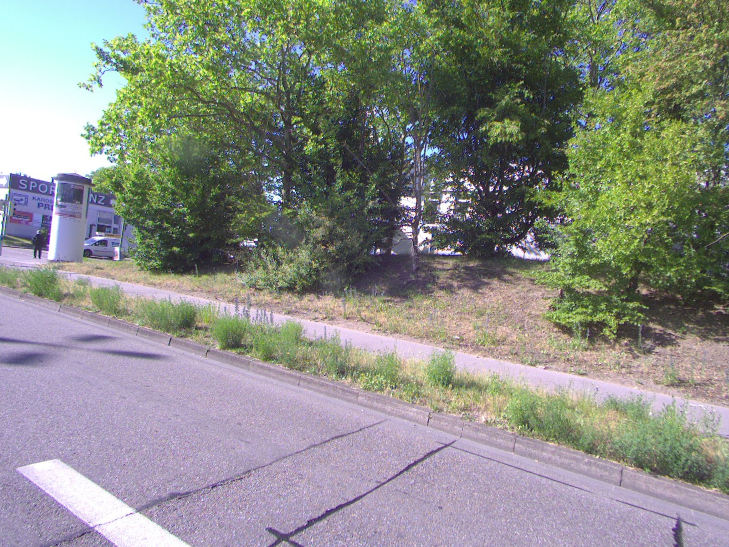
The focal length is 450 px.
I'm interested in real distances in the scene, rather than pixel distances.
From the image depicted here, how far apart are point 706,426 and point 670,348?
3900 millimetres

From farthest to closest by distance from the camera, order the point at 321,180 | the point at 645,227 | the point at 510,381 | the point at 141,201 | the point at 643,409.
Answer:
the point at 141,201 → the point at 321,180 → the point at 645,227 → the point at 510,381 → the point at 643,409

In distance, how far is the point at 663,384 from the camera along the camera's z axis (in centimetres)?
752

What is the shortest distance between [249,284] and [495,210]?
884cm

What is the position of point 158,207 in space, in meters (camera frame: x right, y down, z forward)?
(-7.47, -2.30, 16.75)

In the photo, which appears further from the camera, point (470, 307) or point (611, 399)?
point (470, 307)

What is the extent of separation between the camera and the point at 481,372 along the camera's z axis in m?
7.37

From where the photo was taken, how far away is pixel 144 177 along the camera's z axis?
17901 millimetres

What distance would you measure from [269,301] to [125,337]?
5226mm

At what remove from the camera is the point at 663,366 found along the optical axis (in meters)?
8.15

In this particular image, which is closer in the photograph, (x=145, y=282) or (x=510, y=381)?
(x=510, y=381)

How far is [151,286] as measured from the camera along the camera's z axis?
1586 centimetres

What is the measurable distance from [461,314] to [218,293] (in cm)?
775

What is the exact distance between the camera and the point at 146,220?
18.5 m

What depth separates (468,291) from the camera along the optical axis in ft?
41.6

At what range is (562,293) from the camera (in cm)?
1160

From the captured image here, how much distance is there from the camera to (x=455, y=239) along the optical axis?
17.5 meters

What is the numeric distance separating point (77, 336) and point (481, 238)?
10870 millimetres

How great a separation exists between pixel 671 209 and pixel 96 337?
11.0m

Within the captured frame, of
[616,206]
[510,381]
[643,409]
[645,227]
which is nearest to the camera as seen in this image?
[643,409]

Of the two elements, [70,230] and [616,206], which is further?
[70,230]

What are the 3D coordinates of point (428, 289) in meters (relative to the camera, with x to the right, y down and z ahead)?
(1.90, 0.46, 13.15)

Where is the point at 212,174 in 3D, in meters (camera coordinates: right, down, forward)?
(-5.50, -3.43, 16.66)
